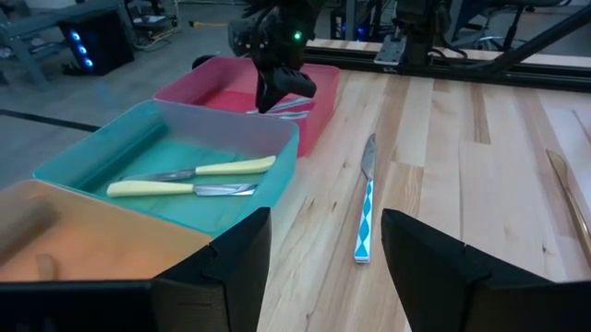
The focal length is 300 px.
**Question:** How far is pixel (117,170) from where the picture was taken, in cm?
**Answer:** The camera is 41.2 centimeters from pixel (117,170).

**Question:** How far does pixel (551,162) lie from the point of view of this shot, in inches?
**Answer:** About 15.3 inches from the camera.

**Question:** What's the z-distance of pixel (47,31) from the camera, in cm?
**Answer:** 273.1 centimeters from the camera.

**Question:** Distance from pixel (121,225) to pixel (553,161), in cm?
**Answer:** Just about 52.3 centimeters.

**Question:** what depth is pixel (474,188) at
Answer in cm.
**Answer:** Estimated at 36.0 centimeters.

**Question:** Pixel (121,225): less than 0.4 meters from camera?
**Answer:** yes

